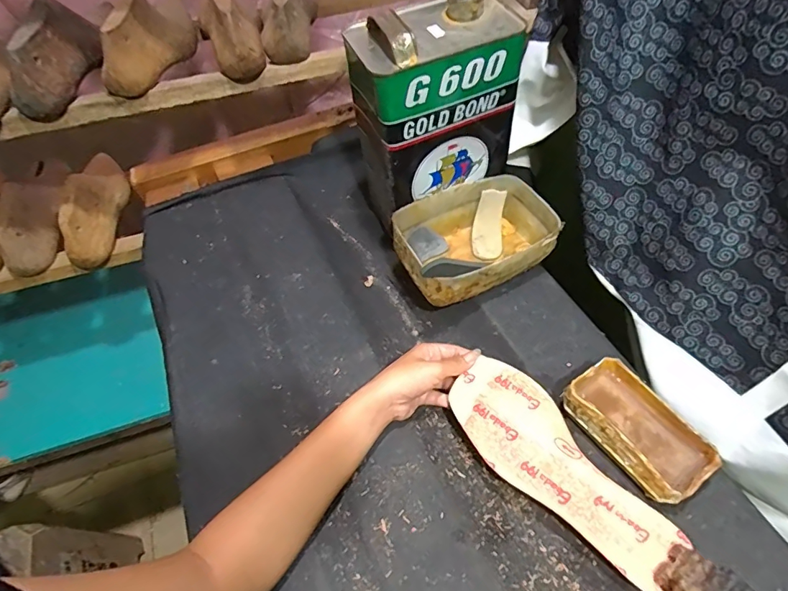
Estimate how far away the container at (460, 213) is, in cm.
55.1
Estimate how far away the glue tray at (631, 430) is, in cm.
43.6
